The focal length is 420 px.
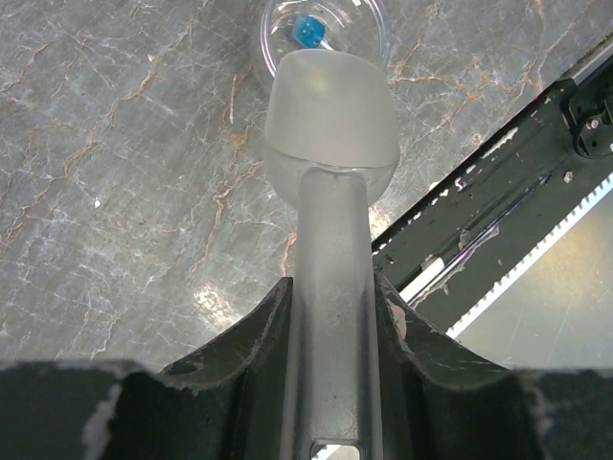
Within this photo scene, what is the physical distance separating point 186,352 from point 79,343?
7.4 cm

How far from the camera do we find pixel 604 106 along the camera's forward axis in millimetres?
376

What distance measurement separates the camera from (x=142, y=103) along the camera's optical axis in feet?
0.96

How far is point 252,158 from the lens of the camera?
31.8 cm

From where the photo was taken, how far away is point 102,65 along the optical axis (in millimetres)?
282

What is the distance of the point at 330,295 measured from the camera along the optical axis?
12.5 centimetres

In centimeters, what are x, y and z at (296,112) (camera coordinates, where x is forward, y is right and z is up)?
(18.0, -0.4, 5.1)

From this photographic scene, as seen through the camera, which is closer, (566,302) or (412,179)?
(412,179)

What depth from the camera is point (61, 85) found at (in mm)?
279

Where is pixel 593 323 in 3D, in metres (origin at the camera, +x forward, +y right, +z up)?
(0.441, 0.325, -0.106)

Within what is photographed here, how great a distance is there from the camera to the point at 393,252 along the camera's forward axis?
363 mm

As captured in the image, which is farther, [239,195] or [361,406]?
[239,195]

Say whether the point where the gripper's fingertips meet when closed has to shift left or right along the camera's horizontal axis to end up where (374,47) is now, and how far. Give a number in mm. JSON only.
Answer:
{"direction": "right", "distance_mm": 44}

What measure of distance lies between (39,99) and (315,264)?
0.25 m

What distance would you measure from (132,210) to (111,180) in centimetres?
2.4

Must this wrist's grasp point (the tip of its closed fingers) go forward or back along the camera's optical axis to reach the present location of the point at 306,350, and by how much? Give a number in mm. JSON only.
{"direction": "back", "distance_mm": 30}

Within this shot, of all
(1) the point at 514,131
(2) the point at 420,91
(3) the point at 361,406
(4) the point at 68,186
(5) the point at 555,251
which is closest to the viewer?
(3) the point at 361,406

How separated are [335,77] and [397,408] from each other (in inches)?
6.26

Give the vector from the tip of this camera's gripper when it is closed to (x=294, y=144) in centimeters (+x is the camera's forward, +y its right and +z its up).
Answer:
(1.7, -1.4, 5.3)

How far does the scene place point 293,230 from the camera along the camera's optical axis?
0.34 meters

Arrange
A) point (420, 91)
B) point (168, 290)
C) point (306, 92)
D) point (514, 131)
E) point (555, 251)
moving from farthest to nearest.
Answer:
1. point (555, 251)
2. point (514, 131)
3. point (420, 91)
4. point (168, 290)
5. point (306, 92)

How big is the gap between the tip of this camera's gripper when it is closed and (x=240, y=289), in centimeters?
19.7

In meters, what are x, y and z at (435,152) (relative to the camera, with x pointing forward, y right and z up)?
(0.355, 0.113, 0.067)

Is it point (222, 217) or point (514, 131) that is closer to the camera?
point (222, 217)

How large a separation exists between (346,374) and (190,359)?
5.0 cm

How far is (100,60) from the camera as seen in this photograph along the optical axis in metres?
0.28

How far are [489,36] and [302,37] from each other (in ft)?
0.56
